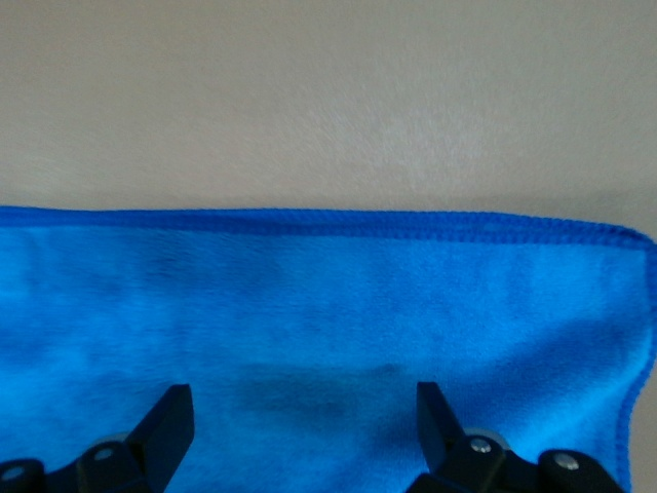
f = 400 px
[INFO] measured fingertip distance to the towel at (329,309): 4 cm
